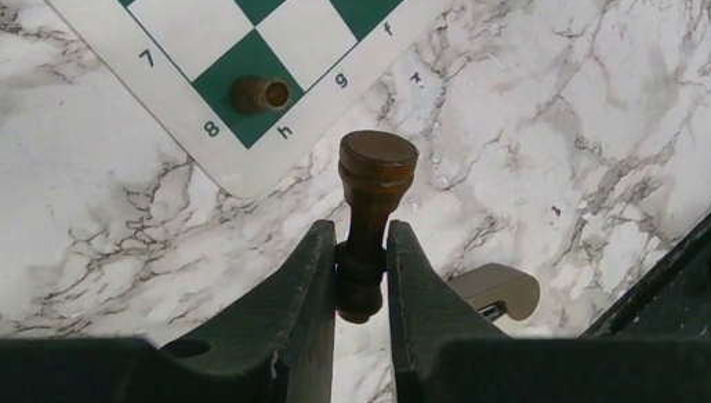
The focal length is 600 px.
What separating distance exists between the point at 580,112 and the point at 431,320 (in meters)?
0.33

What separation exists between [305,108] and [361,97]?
0.101 feet

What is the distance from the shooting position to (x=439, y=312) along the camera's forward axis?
0.09m

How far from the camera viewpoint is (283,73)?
0.872 ft

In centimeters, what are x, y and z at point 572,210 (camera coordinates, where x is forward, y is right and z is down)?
(38.2, 14.1, 0.6)

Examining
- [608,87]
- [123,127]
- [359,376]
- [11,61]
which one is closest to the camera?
[11,61]

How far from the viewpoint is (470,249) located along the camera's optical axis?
1.115ft

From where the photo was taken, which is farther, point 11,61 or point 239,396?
point 11,61

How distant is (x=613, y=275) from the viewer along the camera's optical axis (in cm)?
41.3

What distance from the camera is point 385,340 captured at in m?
0.32

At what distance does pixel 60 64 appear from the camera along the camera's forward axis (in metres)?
0.22

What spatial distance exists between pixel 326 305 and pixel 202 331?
3.3 cm

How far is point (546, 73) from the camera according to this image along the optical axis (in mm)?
352

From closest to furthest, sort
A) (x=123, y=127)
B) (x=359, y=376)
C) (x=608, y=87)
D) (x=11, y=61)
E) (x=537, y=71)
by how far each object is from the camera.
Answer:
(x=11, y=61) < (x=123, y=127) < (x=359, y=376) < (x=537, y=71) < (x=608, y=87)

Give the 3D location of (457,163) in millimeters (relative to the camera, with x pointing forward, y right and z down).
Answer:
(326, 57, -21)

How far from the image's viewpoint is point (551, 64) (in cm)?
35.4

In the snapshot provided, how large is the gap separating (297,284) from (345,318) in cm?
5.0

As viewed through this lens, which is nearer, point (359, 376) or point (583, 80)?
point (359, 376)

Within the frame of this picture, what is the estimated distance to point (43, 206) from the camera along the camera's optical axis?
0.744ft

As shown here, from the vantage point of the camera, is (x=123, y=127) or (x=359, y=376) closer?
(x=123, y=127)

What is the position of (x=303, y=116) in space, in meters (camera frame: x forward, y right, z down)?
(0.274, -0.024, -0.039)

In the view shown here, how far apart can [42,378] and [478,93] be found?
31.3 centimetres

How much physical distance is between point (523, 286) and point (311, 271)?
0.24 m
